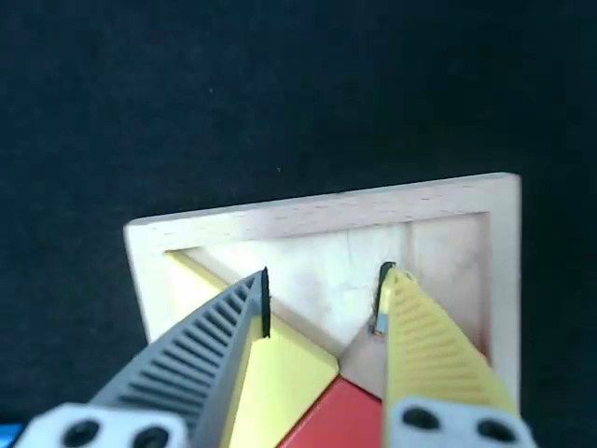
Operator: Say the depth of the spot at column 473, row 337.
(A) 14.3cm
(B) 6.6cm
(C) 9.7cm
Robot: A
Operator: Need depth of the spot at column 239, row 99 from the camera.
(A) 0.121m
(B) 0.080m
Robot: A
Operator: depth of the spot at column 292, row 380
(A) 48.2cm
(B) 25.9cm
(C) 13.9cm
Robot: C
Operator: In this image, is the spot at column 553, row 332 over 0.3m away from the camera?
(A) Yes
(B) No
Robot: B
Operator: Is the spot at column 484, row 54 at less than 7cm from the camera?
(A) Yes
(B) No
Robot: B
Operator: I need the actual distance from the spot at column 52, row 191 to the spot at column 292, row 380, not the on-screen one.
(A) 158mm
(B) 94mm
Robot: B
